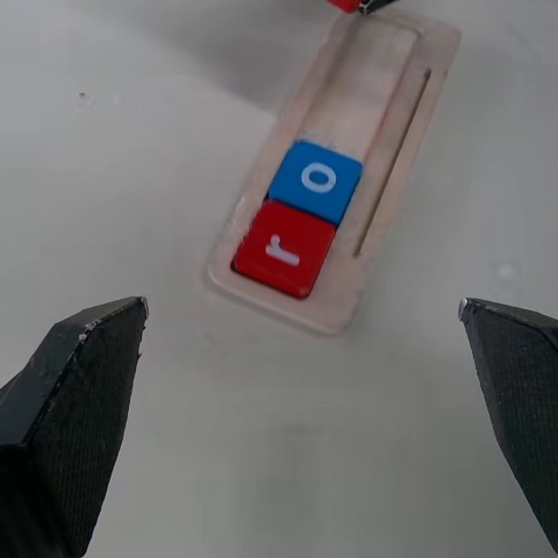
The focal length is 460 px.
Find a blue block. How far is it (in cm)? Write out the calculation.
Position in the image: (315, 180)
Edge pixels: (281, 166), (351, 194)
Span in the image = √((351 − 281)² + (194 − 166)²) = 75 px
True span ≈ 3.1 cm
Distance = focal length × true span / span in the image = 460 × 3.1 / 75 = 19.0 cm
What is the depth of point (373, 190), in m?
0.191
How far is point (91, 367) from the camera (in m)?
0.072
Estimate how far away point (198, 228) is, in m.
0.188
